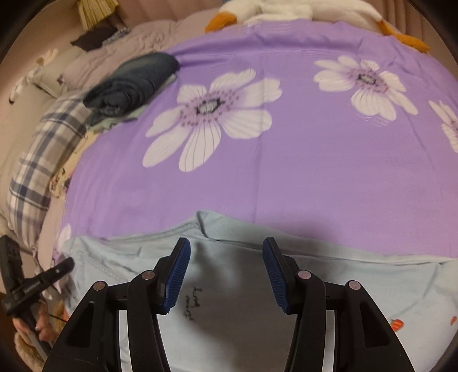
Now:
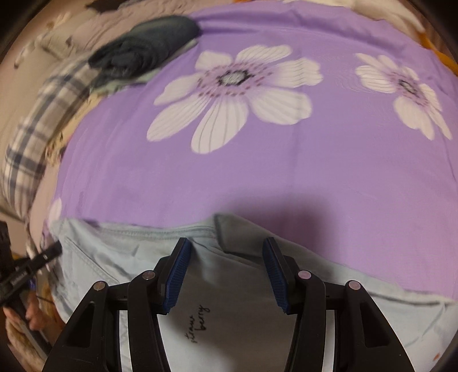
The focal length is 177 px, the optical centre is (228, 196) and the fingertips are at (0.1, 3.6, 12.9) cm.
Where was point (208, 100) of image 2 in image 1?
[189, 128]
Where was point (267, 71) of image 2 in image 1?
[236, 95]
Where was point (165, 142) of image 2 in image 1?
[158, 166]
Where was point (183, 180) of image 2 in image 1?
[175, 193]
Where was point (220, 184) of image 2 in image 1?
[203, 193]
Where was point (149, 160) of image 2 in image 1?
[147, 181]
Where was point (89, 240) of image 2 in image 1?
[99, 251]
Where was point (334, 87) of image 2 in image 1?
[294, 97]
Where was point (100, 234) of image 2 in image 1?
[109, 243]
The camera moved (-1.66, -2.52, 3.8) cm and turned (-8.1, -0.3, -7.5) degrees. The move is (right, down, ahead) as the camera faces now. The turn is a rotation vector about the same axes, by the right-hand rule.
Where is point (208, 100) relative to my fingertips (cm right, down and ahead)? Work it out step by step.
Same point in image 1: (189, 128)
Lens distortion: too large to triangulate
Depth ~ 19.6 cm
Right of the camera ~ -2.5 cm
Down from the camera ~ -12.0 cm
From the fingertips = (right, down, depth) - fingertips = (-2.5, -12.0, 19.6) - (0.1, 3.6, 12.9) = (-2.6, -15.6, 6.7) cm
Would the fingertips close on that exact spot? no
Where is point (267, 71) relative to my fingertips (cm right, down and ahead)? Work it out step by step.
Same point in image 1: (236, 95)
Lens distortion: too large to triangulate
Depth ~ 19.5 cm
Right of the camera ~ 5.4 cm
Down from the camera ~ -17.3 cm
From the fingertips = (right, down, depth) - fingertips = (5.4, -17.3, 19.5) - (0.1, 3.6, 12.9) = (5.3, -20.9, 6.6) cm
Would the fingertips close on that exact spot? no
